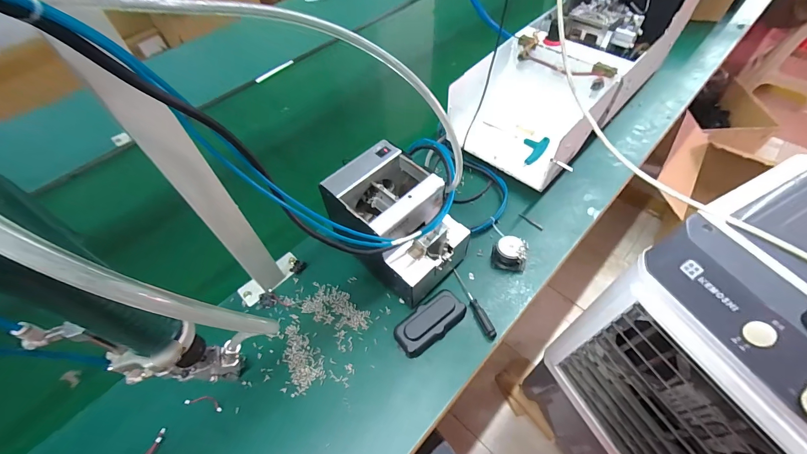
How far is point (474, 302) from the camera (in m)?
0.51
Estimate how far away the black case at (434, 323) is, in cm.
50.4
